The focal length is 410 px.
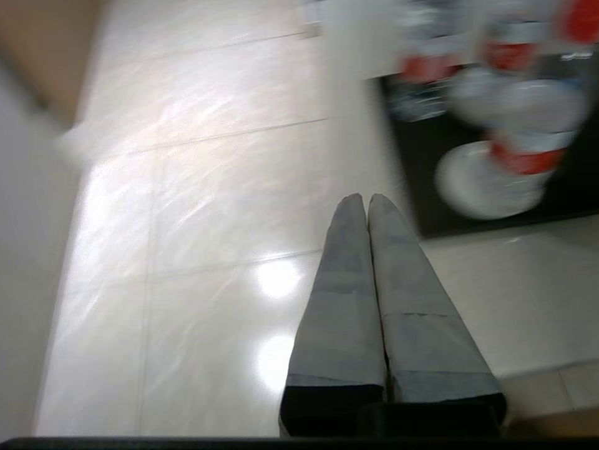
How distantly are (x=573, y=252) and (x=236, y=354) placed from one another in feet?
3.482

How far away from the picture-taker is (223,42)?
7.165 feet

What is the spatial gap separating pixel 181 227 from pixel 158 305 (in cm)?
31.6

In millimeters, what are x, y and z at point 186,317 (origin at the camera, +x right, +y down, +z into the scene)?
(-368, 304, 1364)

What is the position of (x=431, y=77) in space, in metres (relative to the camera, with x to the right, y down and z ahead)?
(0.150, -0.168, 0.454)

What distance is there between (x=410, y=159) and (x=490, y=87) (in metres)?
0.139

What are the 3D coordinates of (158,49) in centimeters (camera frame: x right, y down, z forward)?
(-74.8, -93.2, 222.7)

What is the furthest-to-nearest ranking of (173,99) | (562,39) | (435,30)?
(173,99) > (435,30) > (562,39)

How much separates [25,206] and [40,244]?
5.13 inches

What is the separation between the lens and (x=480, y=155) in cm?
46.9

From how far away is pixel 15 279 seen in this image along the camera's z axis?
127.3 cm

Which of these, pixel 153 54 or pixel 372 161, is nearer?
pixel 372 161

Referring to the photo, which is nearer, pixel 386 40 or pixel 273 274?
pixel 386 40

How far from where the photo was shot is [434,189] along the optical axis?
1.532 feet

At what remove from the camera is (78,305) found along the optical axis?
1.436m

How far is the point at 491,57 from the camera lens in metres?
0.453

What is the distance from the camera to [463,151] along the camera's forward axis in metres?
0.476

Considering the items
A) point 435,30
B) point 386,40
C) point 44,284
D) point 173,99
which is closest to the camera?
point 435,30

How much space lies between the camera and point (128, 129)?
190.4 centimetres

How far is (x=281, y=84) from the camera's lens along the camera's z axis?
1931mm

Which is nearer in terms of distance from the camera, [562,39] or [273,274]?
[562,39]

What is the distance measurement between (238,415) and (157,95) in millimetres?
1531

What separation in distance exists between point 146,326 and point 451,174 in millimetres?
1196
